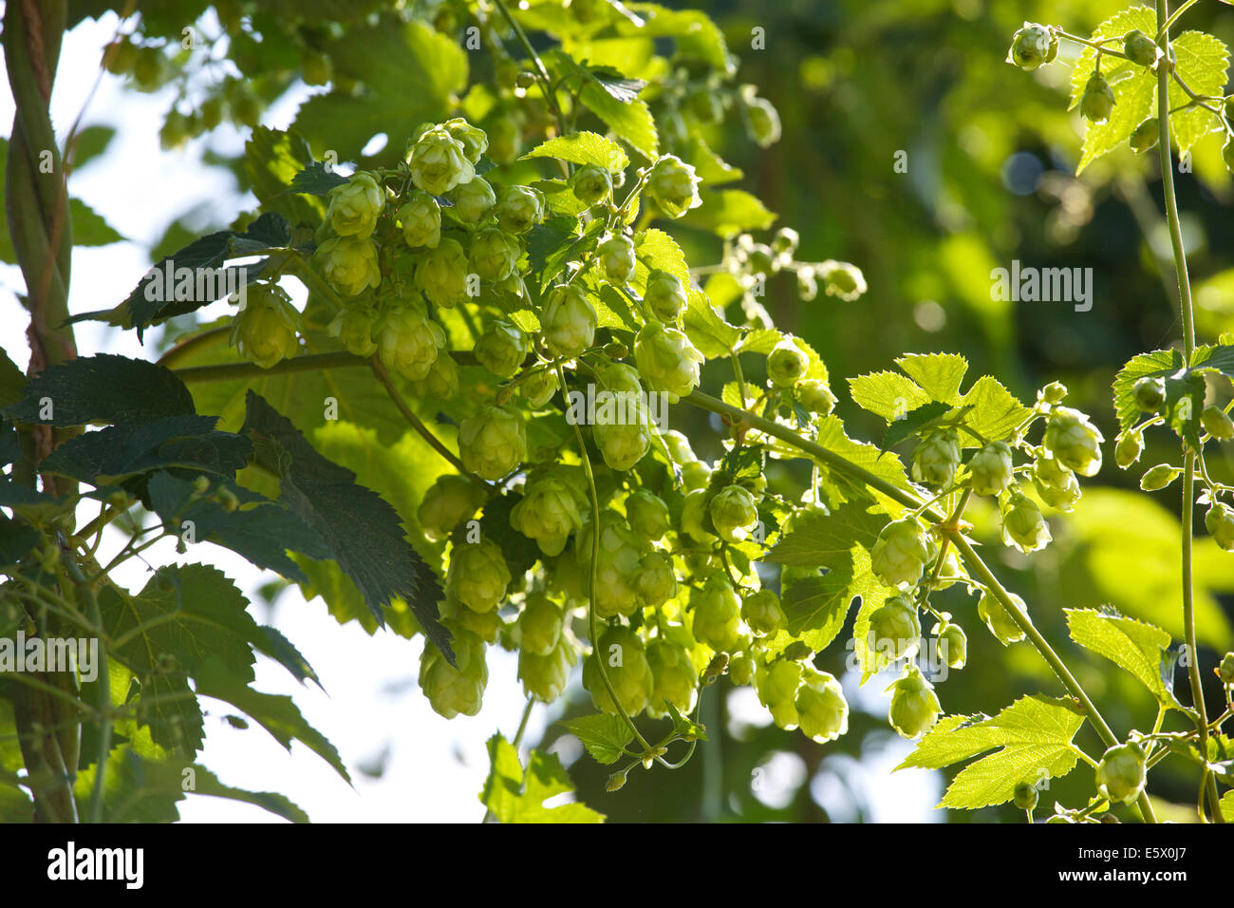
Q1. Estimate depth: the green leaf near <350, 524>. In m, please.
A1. Approx. 0.552 m.

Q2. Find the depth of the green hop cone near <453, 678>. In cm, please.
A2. Approx. 58.0 cm.

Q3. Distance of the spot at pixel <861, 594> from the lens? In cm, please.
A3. Approx. 57.6 cm.

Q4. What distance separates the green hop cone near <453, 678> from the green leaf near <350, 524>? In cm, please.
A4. Approx. 6.5 cm.

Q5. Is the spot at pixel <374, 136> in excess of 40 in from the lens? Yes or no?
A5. No.

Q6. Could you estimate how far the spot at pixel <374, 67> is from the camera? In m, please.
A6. Approx. 0.756 m.

